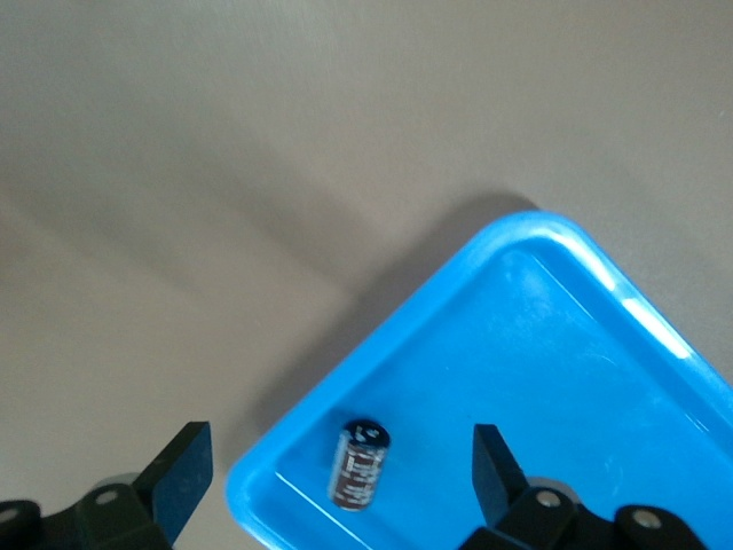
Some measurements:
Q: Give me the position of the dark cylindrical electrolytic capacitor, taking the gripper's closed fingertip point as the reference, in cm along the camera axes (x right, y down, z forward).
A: (0.6, 3.4, 8.9)
